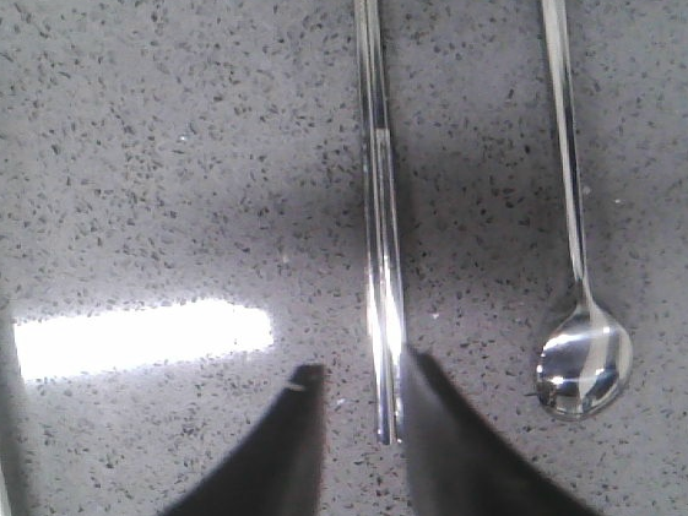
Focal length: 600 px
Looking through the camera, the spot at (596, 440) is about 0.234 m away.
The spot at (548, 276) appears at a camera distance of 0.225 m.
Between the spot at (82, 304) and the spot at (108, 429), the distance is 0.046 m.
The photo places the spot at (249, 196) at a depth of 0.213 m.
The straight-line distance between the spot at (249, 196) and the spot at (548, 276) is 0.114 m.
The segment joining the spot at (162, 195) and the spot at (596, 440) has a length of 0.186 m.
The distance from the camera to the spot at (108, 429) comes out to 0.220 m.
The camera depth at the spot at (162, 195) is 0.211 m.
